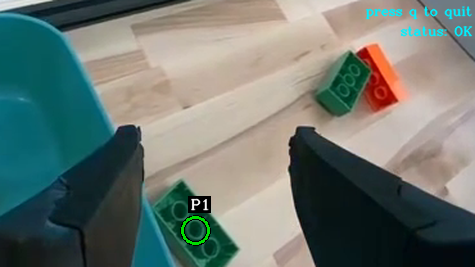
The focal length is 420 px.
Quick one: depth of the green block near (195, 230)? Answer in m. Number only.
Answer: 0.290
